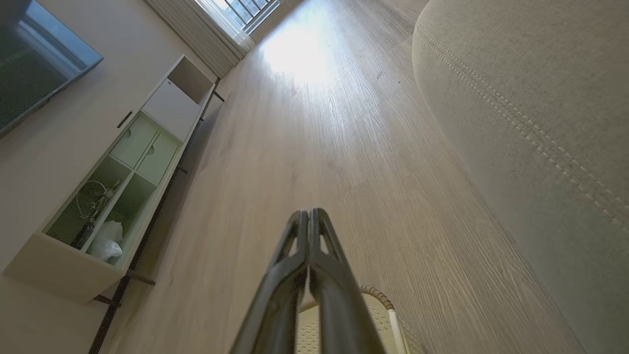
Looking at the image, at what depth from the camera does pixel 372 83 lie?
1.092 meters

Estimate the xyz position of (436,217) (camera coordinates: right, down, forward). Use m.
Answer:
(0.249, 0.083, 0.608)

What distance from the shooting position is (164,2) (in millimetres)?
2917

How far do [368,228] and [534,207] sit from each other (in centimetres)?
52.0

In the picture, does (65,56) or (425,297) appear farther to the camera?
(65,56)

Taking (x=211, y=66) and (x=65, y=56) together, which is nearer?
(x=65, y=56)

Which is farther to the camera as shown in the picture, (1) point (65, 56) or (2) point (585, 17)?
(1) point (65, 56)

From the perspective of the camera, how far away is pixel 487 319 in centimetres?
45.0

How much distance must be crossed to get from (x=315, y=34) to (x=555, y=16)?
6.462 ft

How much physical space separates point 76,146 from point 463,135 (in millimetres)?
2012

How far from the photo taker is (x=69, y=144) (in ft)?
5.189

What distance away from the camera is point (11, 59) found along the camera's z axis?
1442 millimetres

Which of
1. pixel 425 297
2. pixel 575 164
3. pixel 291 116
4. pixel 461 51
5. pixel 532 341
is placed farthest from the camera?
pixel 291 116

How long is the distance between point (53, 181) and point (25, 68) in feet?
2.172

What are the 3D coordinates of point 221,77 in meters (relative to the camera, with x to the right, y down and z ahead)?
(-1.103, -1.180, 3.412)

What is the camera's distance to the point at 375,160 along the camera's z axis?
831 mm

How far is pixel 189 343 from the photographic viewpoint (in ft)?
2.954

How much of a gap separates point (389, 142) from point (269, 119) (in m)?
0.913

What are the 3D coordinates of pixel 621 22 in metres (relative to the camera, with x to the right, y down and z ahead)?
(0.193, -0.097, 0.176)

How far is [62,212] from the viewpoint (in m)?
1.250

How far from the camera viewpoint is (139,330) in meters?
1.164

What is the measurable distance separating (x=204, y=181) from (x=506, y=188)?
5.401ft

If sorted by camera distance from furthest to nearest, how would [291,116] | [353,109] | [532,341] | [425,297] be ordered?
1. [291,116]
2. [353,109]
3. [425,297]
4. [532,341]
